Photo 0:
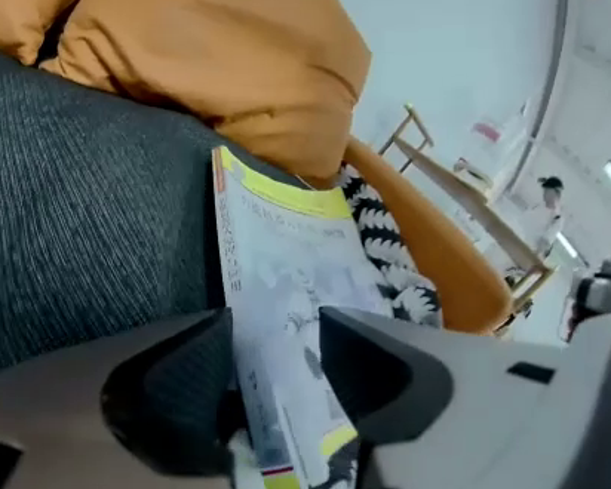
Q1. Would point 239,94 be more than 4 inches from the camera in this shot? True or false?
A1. True

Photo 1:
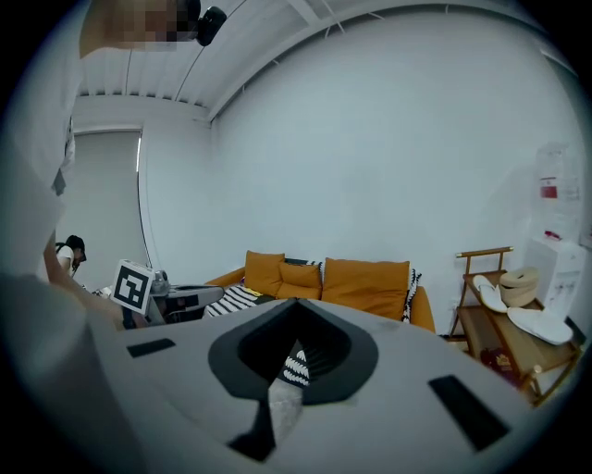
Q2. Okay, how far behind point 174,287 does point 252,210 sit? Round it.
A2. ~51 inches

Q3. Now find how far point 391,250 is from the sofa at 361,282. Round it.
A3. ~12 inches

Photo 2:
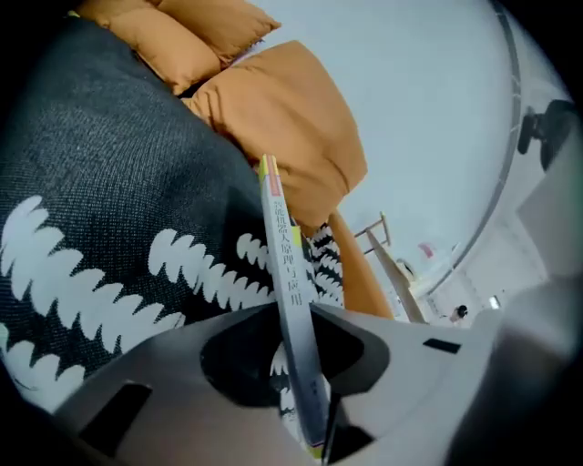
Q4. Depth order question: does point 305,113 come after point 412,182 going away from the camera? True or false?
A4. False

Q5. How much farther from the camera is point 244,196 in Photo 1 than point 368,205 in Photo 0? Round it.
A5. 44 inches

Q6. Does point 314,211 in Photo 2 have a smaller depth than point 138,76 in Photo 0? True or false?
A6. False

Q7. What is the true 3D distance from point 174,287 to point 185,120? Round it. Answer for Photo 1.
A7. ~105 inches

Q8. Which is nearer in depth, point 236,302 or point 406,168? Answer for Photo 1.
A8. Point 406,168

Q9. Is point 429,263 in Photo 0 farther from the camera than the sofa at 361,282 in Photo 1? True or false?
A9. False

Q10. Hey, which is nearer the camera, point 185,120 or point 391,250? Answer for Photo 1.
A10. Point 391,250

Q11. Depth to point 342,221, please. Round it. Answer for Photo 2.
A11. ~21 inches

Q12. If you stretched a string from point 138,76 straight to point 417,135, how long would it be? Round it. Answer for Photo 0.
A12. ~41 inches

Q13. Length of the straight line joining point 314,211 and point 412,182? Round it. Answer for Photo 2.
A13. ~30 inches

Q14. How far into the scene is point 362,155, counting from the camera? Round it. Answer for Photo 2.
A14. ~16 inches

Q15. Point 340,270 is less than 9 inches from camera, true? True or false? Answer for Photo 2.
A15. False

